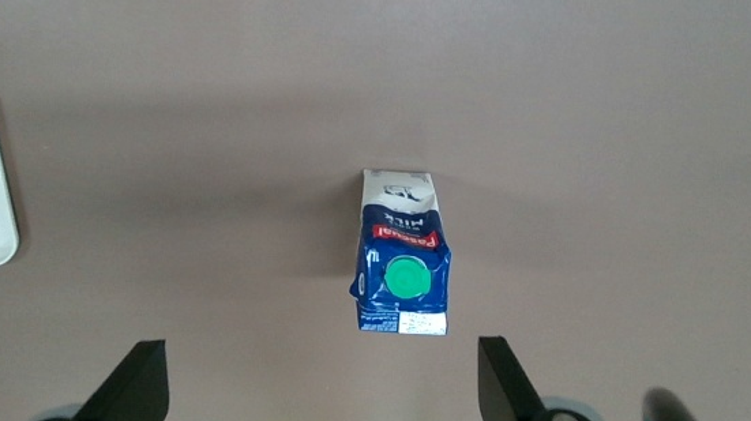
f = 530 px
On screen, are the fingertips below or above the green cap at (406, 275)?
In the photo, the fingertips are below the green cap at (406, 275).
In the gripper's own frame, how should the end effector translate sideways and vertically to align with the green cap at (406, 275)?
You'd move 0.051 m to the right and 0.061 m down.
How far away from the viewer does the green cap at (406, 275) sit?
Estimated at 0.405 m.
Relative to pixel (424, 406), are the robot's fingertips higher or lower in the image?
The robot's fingertips are higher in the image.
